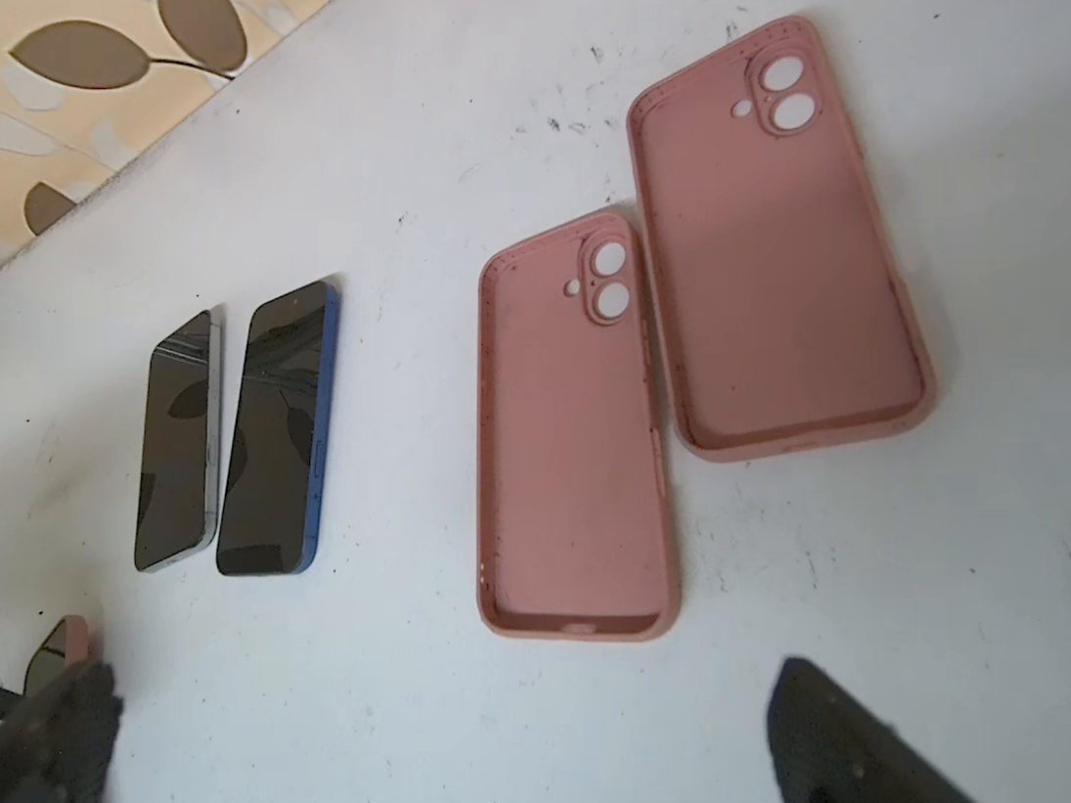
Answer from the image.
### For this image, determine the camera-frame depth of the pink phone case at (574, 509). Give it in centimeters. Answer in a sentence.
The camera sees the pink phone case at (574, 509) at a depth of 24.2 cm.

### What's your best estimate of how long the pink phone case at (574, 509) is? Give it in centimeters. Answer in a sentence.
The estimate for the length of the pink phone case at (574, 509) is 15.4 cm.

